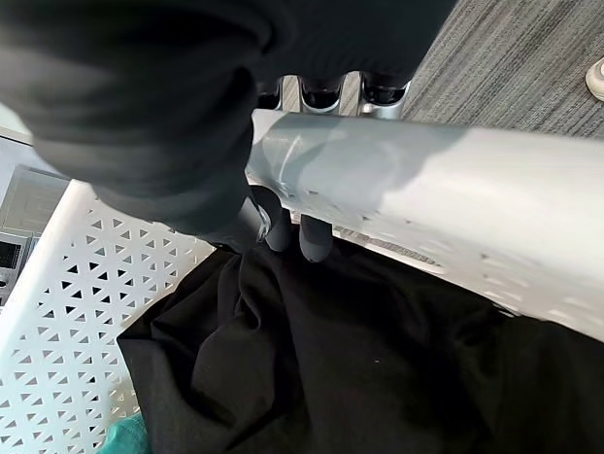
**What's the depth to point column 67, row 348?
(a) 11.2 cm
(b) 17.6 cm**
(b) 17.6 cm

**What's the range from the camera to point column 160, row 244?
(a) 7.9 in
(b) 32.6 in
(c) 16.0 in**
(a) 7.9 in

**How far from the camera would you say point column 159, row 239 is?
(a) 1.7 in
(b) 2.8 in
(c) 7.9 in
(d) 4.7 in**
(c) 7.9 in

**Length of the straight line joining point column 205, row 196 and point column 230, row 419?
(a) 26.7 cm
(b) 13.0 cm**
(b) 13.0 cm

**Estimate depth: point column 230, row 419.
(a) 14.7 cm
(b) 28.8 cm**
(a) 14.7 cm

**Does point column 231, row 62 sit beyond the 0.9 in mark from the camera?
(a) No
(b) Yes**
(b) Yes

